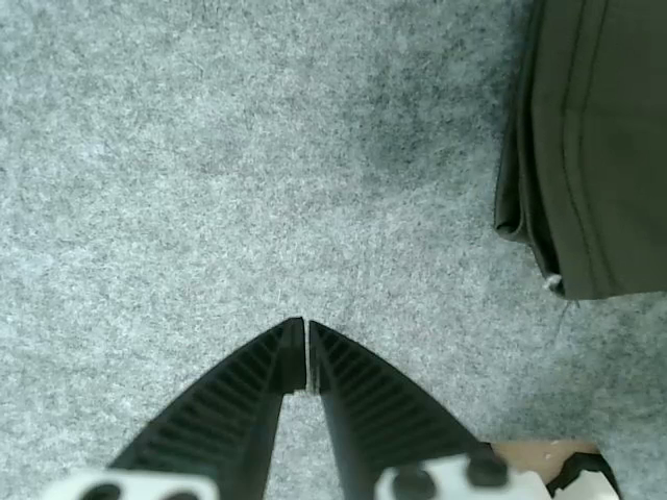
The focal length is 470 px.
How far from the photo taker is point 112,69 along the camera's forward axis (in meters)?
0.17

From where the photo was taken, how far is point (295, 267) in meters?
0.19

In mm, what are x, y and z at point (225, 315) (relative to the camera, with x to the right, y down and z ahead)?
(-46, 28, 202)

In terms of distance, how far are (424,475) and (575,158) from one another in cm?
14.2

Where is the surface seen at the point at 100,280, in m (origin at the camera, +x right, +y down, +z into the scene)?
(-0.097, 0.012, 0.199)

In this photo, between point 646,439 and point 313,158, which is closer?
point 313,158

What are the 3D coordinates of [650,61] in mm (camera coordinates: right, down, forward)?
(111, -66, 163)

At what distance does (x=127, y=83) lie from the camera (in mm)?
172

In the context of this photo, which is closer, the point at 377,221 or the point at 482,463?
the point at 482,463

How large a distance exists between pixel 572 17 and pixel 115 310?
0.21 metres

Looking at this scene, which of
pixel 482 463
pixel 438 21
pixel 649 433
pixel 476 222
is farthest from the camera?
pixel 649 433

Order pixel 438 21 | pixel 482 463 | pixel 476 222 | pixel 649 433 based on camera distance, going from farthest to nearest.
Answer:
1. pixel 649 433
2. pixel 476 222
3. pixel 438 21
4. pixel 482 463

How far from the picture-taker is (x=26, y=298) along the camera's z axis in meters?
0.20

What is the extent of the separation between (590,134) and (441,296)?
0.08 m

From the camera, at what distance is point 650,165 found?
17.4 cm

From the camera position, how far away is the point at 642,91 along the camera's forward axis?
16.7 centimetres

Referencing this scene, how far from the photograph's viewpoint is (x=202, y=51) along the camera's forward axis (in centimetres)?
16.8

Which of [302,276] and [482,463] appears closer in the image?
[482,463]

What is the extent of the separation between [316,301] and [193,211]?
0.06 m

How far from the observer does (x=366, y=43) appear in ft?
0.54

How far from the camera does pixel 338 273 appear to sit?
0.637 ft

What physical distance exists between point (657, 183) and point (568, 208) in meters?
0.03

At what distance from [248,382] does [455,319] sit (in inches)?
4.60
